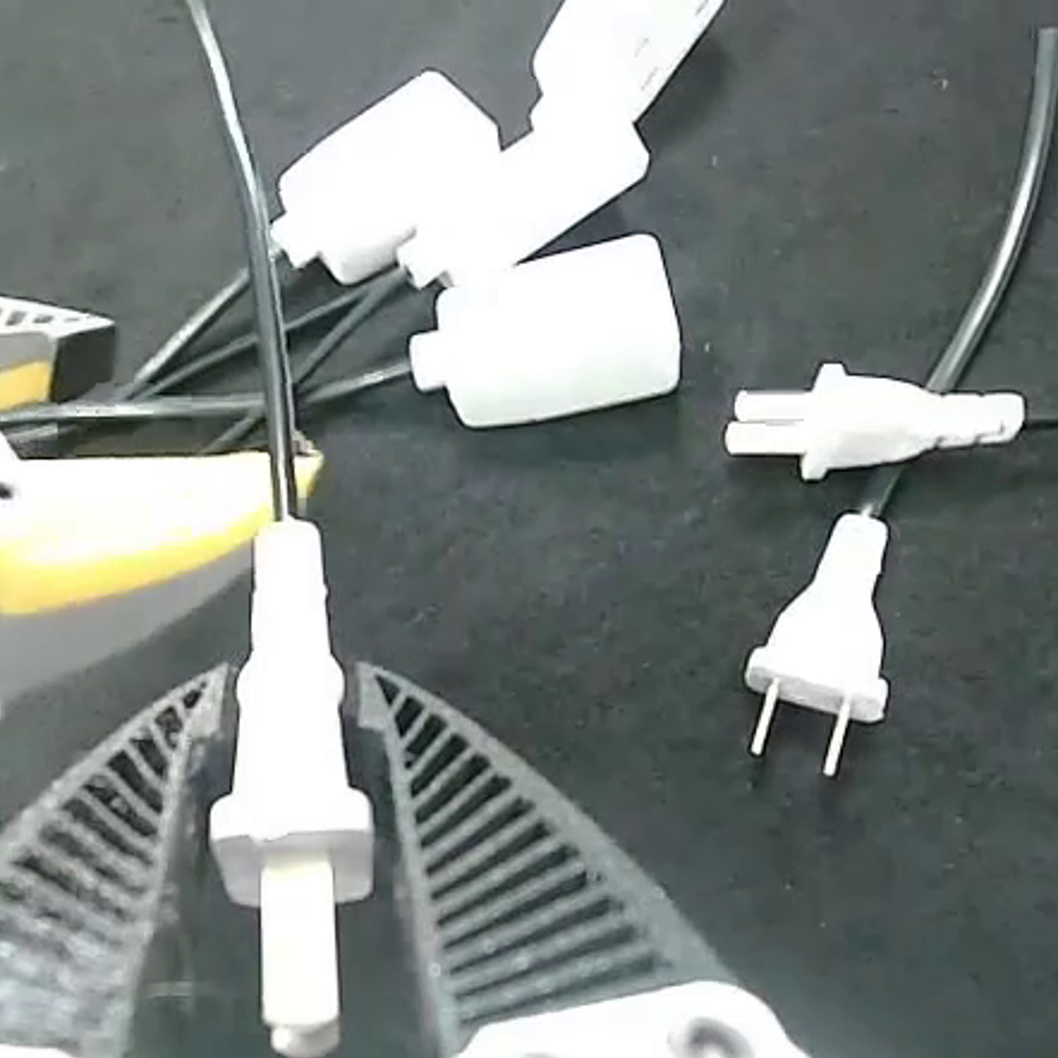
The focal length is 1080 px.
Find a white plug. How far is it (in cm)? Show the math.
Pixel: (858, 420)
Endpoints: (865, 376), (882, 463)
Span in pixels = sqrt((882 - 865)**2 + (463 - 376)**2) = 89 px
Actual span ~ 1.8 cm
Distance from the camera = focal length * actual span / span in pixels = 1080 * 1.8 / 89 = 21.8 cm
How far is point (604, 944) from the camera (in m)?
0.087
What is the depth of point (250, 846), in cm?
11.2
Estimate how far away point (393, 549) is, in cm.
23.8
